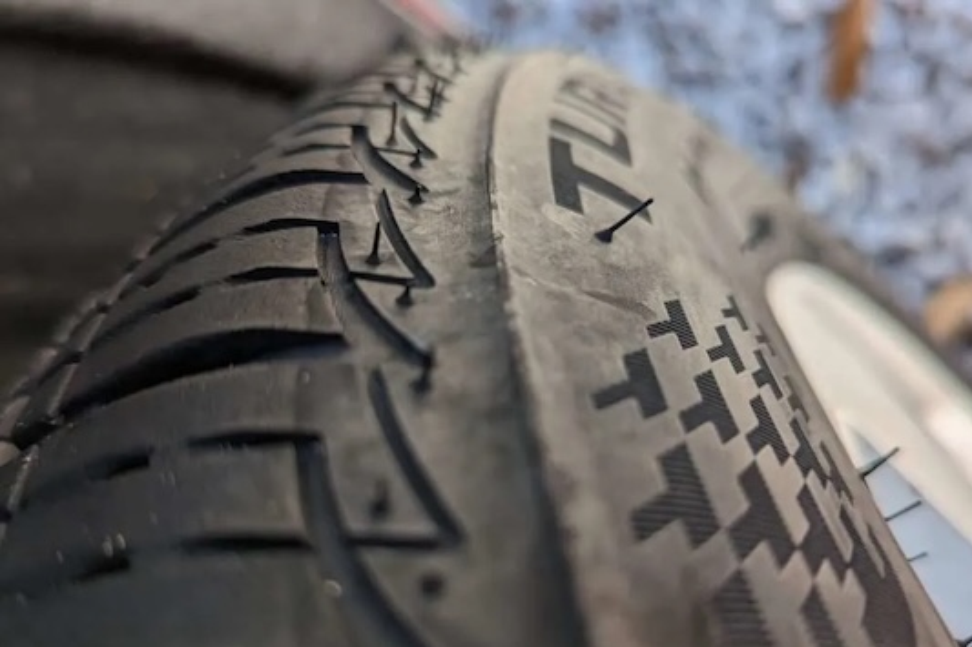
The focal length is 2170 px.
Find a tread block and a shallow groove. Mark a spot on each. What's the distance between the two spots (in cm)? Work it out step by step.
Tread block: at (186, 418), depth: about 28.7 cm
Shallow groove: at (206, 359), depth: about 30.1 cm
Gap across the image: about 0.8 cm
Depth gap = 30.1 - 28.7 = 1.4 cm
Total distance = sqrt(gap across the image^2 + depth gap^2) = sqrt(0.8^2 + 1.4^2) = 1.6 cm
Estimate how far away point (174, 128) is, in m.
0.501
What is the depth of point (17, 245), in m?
0.481
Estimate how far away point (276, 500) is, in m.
0.268
